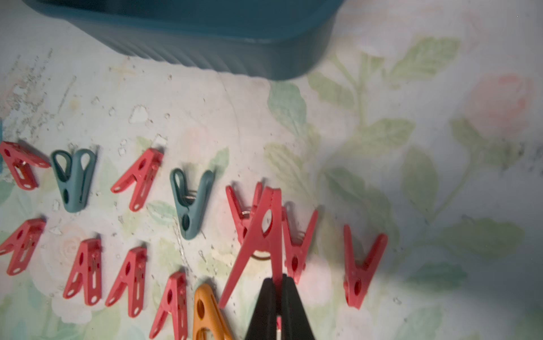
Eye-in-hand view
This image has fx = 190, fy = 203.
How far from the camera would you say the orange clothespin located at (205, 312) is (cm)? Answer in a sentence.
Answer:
The distance between the lens and the orange clothespin located at (205, 312) is 15.5 cm.
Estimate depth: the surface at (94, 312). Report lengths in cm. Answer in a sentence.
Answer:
From where the picture was taken, the surface at (94, 312) is about 18.8 cm away.
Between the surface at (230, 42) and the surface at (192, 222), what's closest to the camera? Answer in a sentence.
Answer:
Between the surface at (230, 42) and the surface at (192, 222), the lens is nearest to the surface at (230, 42).
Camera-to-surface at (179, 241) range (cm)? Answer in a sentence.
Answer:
Looking through the camera, the surface at (179, 241) is about 17.8 cm away.
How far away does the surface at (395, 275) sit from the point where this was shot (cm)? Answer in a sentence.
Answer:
From the look of it, the surface at (395, 275) is 14.9 cm from the camera.
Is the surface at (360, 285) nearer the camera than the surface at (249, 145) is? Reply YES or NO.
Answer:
YES
